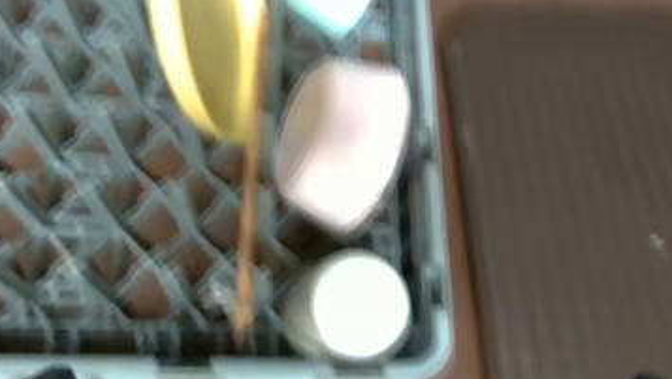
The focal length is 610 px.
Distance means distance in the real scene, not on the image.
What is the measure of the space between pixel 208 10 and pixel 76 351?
9.88 inches

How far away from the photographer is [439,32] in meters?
0.559

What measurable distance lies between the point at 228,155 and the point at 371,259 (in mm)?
174

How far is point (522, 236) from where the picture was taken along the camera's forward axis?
485mm

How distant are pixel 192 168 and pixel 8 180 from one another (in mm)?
133

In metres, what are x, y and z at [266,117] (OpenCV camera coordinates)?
(-0.051, -0.053, 0.454)

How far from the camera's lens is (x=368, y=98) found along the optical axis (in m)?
0.374

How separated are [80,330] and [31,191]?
0.371ft

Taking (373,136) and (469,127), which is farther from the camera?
(469,127)

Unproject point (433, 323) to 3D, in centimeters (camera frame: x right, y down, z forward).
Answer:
(5.8, 7.9, 35.9)

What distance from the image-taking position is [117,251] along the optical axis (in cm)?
43.9

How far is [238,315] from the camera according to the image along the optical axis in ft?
1.393

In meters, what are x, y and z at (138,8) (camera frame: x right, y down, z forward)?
(-0.168, -0.154, 0.523)

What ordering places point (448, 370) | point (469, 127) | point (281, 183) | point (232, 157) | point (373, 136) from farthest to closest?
point (469, 127) > point (232, 157) > point (448, 370) > point (281, 183) > point (373, 136)

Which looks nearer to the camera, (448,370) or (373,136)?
(373,136)

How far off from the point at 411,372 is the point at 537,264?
0.184 m

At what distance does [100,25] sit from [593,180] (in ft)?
1.428

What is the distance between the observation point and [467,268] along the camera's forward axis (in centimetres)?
47.3

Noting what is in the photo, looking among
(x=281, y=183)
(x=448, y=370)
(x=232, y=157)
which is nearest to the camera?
(x=281, y=183)

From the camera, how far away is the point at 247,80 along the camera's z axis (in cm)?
45.9

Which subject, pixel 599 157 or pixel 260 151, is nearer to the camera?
pixel 260 151

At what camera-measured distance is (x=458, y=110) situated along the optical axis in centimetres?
52.8

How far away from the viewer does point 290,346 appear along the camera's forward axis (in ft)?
1.390
